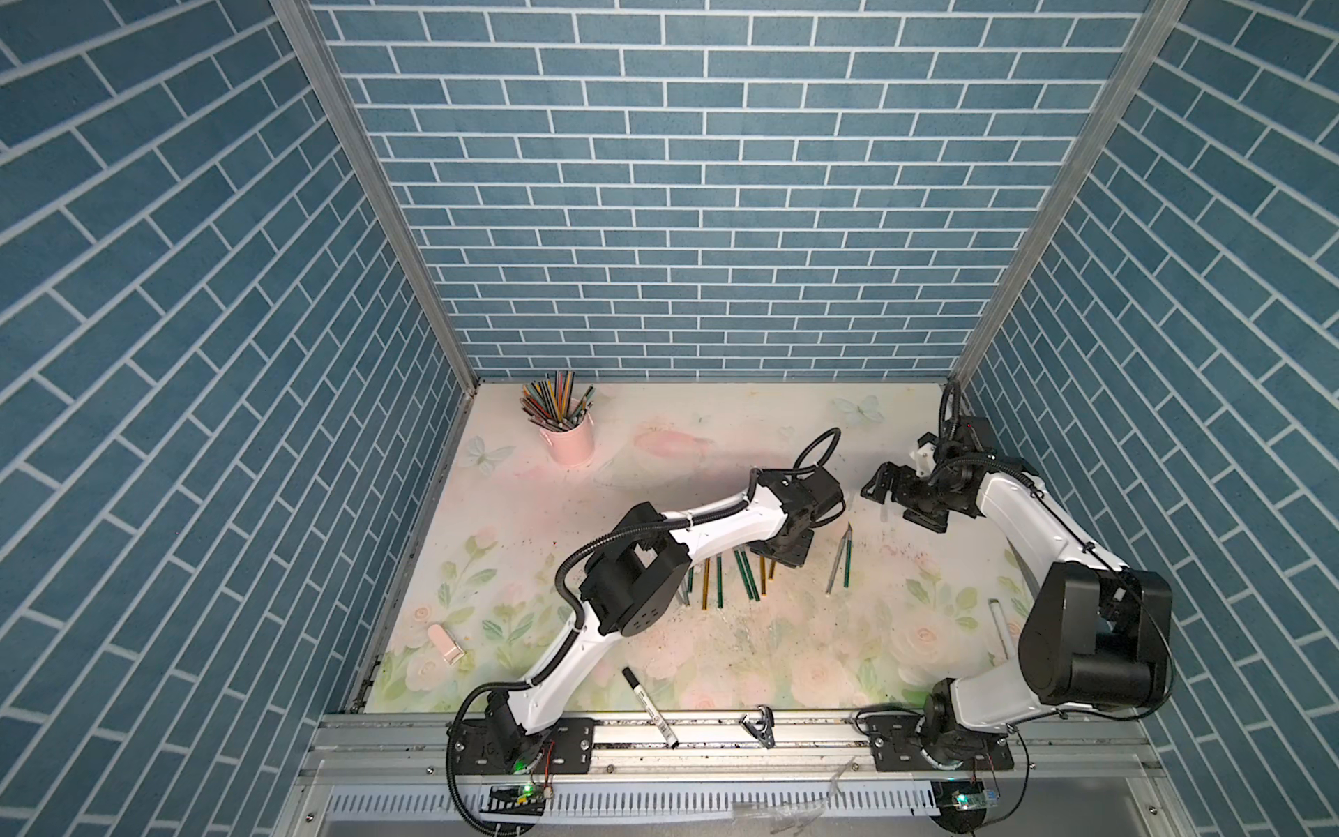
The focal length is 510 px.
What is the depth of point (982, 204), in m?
0.944
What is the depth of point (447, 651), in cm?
81.3
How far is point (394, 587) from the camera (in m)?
0.957
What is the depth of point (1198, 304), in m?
0.677
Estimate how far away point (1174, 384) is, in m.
0.713
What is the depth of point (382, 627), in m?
0.915
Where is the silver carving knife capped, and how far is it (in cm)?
(831, 580), 91.9 cm
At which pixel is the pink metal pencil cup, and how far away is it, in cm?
(574, 446), 102.4 cm
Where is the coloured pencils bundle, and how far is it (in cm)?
(548, 400), 100.0 cm
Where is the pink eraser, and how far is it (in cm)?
(449, 649), 81.5 cm
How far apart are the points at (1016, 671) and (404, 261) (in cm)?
114.8
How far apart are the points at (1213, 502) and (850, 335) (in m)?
0.672
